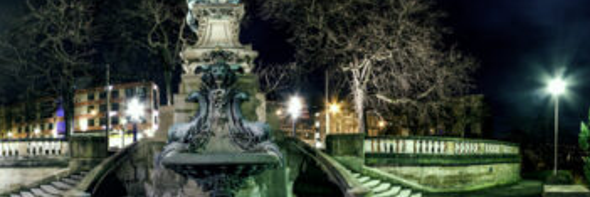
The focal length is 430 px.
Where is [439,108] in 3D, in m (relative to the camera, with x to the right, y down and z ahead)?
(8.06, 0.57, 26.71)

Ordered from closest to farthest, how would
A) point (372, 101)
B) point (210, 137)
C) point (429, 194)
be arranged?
point (210, 137), point (429, 194), point (372, 101)

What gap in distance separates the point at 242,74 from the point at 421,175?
7858 millimetres

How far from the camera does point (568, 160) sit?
24.9m

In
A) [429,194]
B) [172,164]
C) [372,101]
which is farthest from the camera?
[372,101]

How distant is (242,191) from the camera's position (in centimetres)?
1000

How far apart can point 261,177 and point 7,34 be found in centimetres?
2084

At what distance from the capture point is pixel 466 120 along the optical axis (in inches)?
1461

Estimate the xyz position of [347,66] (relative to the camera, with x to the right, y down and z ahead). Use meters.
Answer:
(2.76, -1.80, 25.11)

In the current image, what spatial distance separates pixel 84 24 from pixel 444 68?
2000cm

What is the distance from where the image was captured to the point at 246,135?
438 inches

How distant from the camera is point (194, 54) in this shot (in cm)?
1549

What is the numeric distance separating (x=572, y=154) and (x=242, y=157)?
21.8 metres

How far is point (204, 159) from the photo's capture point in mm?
8936

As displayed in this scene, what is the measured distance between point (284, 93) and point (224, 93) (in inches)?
851

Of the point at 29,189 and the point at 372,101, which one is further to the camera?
the point at 372,101

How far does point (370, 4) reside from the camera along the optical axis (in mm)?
25458

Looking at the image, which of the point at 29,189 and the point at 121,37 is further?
the point at 121,37

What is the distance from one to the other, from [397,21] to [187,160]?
17.7m

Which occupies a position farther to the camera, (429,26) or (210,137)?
(429,26)

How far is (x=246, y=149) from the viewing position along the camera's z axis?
11038 mm

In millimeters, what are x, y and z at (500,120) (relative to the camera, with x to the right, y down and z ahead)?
(15467, 1669, 36781)

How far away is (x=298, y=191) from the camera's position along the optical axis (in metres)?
14.1
